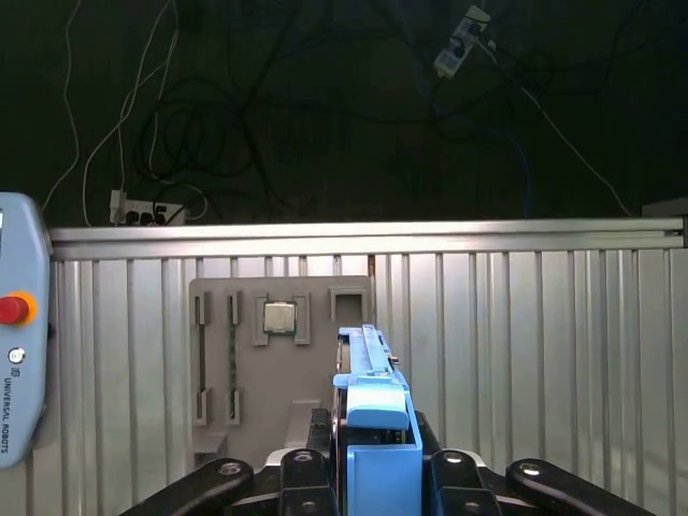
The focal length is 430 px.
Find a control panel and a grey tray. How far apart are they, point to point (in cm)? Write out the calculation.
Control panel: pixel (16, 344), depth ≈ 44.7 cm
Grey tray: pixel (220, 356), depth ≈ 48.1 cm
Gap in the image plane ≈ 21.0 cm
Depth gap = 48.1 - 44.7 = 3.4 cm
Distance = sqrt(gap in the image plane^2 + depth gap^2) = sqrt(21.0^2 + 3.4^2) = 21.3 cm
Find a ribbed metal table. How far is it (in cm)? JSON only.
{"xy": [538, 344], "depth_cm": 50.4}
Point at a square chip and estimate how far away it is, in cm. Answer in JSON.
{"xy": [281, 316], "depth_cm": 47.3}
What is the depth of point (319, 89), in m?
1.33
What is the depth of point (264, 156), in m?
1.32
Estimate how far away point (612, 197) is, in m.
1.37
